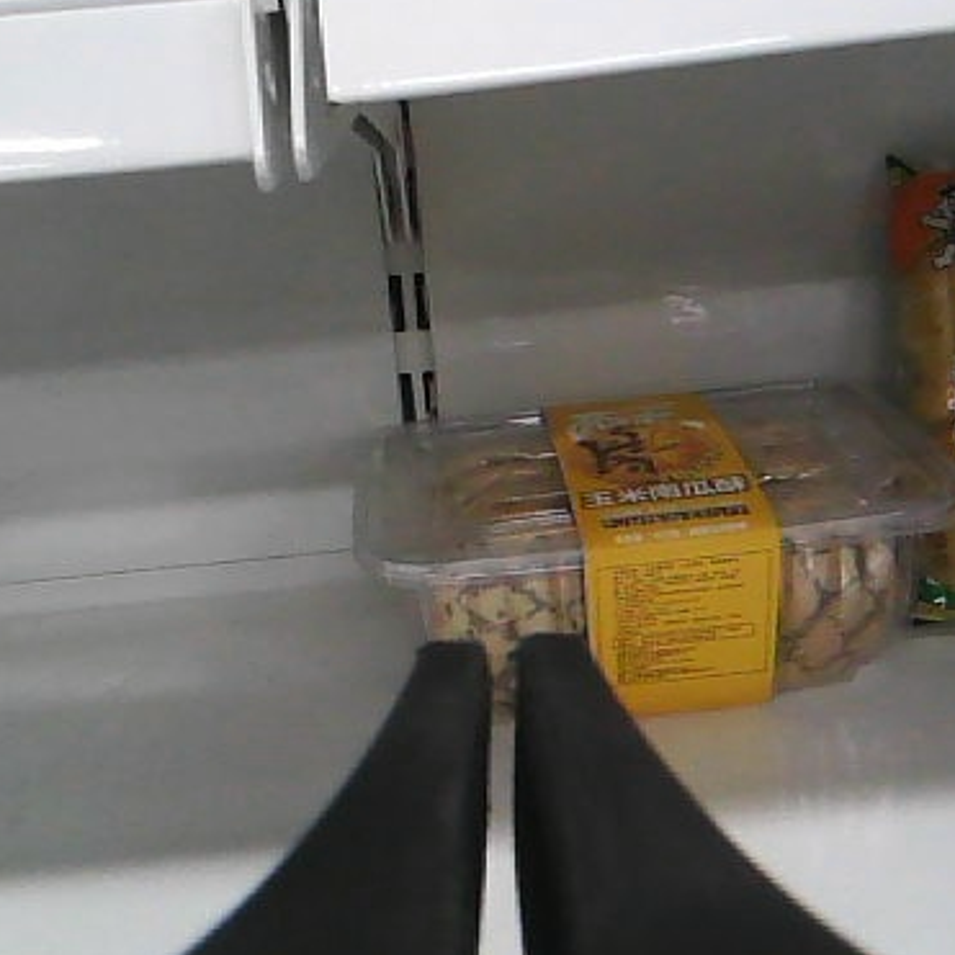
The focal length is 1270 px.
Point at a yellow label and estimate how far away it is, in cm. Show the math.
Location: (680, 534)
Opposite edges: (586, 568), (778, 531)
Apparent size = √((778 - 586)² + (568 - 531)²) = 196 px
Actual size ≈ 7.1 cm
Depth = focal length × actual size / apparent size = 1270 × 7.1 / 196 = 46.0 cm
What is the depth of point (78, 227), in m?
0.584
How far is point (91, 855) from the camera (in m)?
0.473
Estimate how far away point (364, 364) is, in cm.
60.9
